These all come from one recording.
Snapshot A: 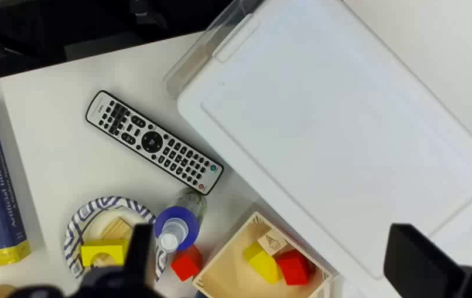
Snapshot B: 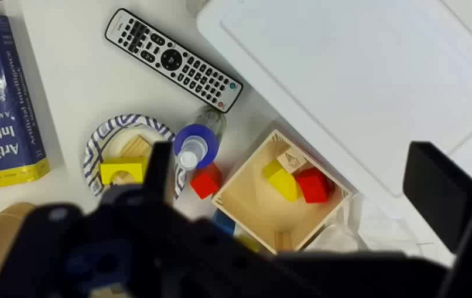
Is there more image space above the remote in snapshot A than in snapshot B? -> yes
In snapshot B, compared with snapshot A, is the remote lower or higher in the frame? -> higher
